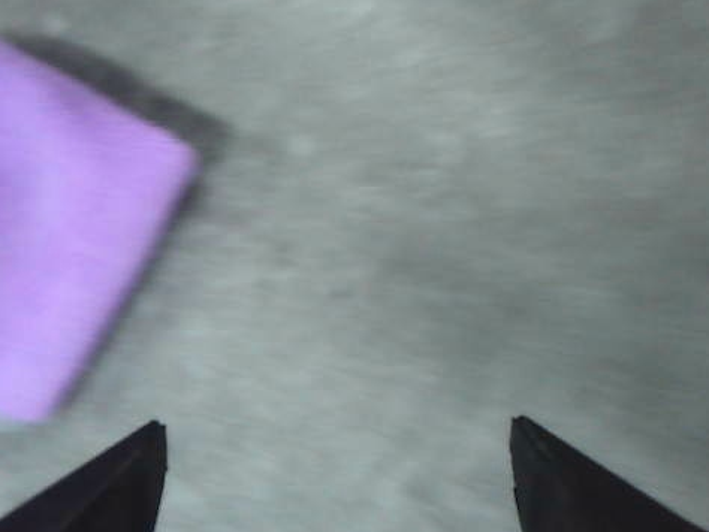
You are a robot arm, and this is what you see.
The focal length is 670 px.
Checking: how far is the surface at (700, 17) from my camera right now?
0.206 m.
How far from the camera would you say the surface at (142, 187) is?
0.216 m.
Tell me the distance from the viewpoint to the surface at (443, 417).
0.210 m.
